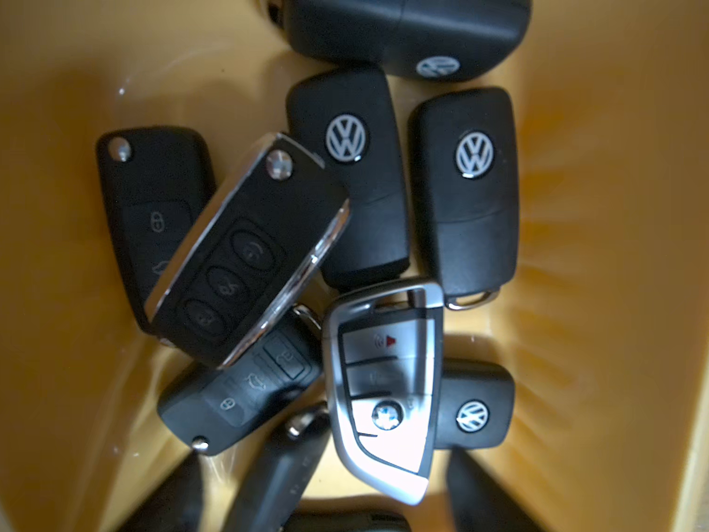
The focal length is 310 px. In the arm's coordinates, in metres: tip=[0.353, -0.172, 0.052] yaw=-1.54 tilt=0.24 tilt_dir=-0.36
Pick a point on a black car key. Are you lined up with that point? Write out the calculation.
Black car key: pixel (342, 121)
Spot straight below the gripper: (315, 414)
Gap right in the image ≈ 0.008 m
Gap up in the image ≈ 0.093 m
Image right, in the arm's axes = (cos(yaw), sin(yaw)) = (cos(-1.54), sin(-1.54)) = (0.031, -1.000)
Image up, in the arm's axes = (-sin(yaw), cos(yaw)) = (1.000, 0.031)
Move = gap right × image right + gap up × image up = 0.008 × (0.031, -1.000) + 0.093 × (1.000, 0.031) = (0.093, -0.005) m
Target = tip + move = (0.353, -0.172) + (0.093, -0.005) = (0.446, -0.177) m
Distance to move = √(0.093² + (-0.005)²) = 0.093 m
Lined up (within 0.02 m)? 0.093 ≥ 0.02, so no
